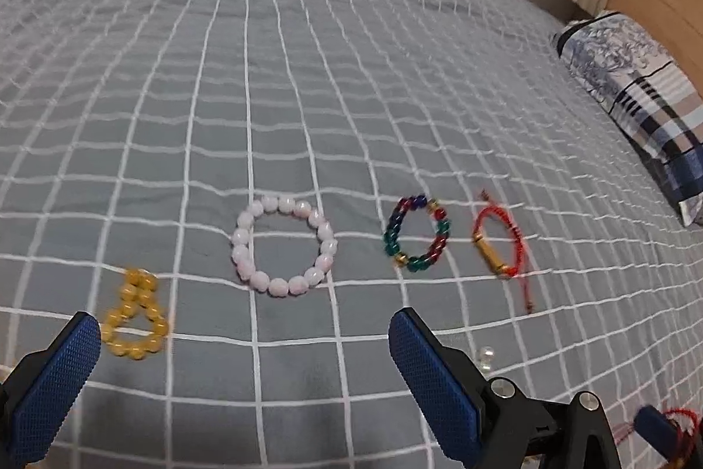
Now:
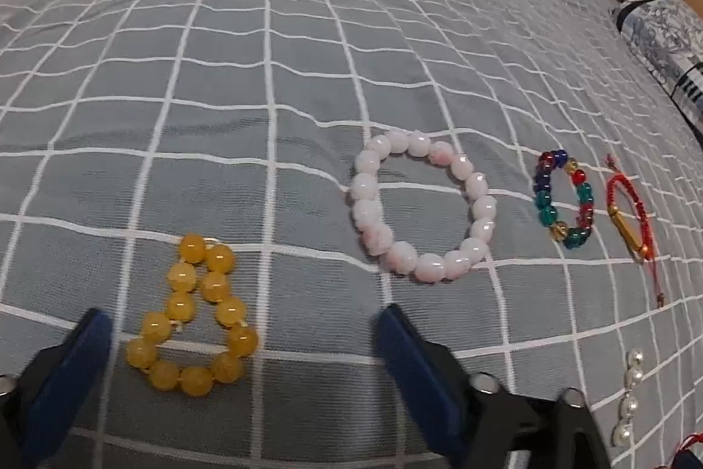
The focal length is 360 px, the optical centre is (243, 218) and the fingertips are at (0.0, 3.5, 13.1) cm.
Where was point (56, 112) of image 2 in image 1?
[46, 186]
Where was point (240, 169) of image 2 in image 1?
[162, 228]
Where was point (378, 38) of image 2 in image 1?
[279, 114]
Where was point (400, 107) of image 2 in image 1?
[281, 174]
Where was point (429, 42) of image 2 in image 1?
[323, 112]
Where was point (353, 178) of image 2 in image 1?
[235, 231]
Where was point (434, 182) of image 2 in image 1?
[295, 230]
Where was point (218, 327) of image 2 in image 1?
[147, 320]
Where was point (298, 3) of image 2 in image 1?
[222, 86]
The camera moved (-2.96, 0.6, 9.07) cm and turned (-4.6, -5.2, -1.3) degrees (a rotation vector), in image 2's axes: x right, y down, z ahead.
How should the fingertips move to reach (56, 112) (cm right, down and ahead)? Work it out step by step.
Same point in image 1: (46, 186)
Lens distortion: too large to triangulate
Estimated depth ≈ 16.0 cm
Right of the camera ≈ -9.5 cm
Down from the camera ≈ -5.4 cm
From the fingertips = (right, down, depth) - fingertips = (-9.5, -5.4, 16.0) - (0.0, 3.5, 13.1) = (-9.5, -8.9, 2.9) cm
Between the fingers? no
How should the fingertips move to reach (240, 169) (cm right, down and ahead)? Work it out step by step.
Same point in image 1: (162, 228)
Lens distortion: small
With the camera's turn undone = (162, 228) rotated by (4.6, 5.2, 1.3) degrees = (196, 198)
Disparity in x = 196 - 240 = -44 px
Pixels from centre = 196 - 243 = -47 px
Depth = (focal length · move right - pixels from centre · move ahead) / disparity = (360 · (-2.96) - (-47) · 9.07) / (-44) = (-1065.6 - (-426.29)) / (-44) = -639.31 / (-44) = 14.5 cm
Right of the camera = (x - centre x) · depth / focal length = (240 - 243) · 14.5 / 360 = -0.1 cm
Down from the camera = (y - centre y) · depth / focal length = (169 - 218) · 14.5 / 360 = -2.0 cm
From the fingertips = (right, down, depth) - fingertips = (-0.1, -2.0, 14.5) - (0.0, 3.5, 13.1) = (-0.1, -5.5, 1.4) cm
Between the fingers? no
